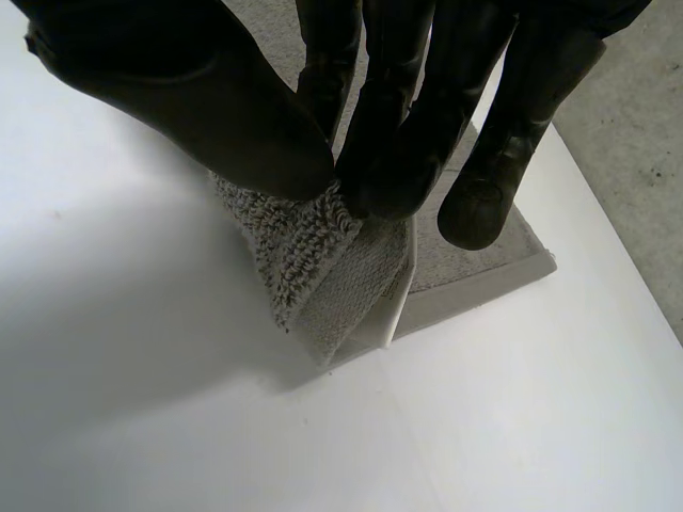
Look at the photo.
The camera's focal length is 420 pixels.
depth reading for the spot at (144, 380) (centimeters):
14.3
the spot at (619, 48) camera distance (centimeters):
57.2
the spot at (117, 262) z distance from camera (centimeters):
15.5
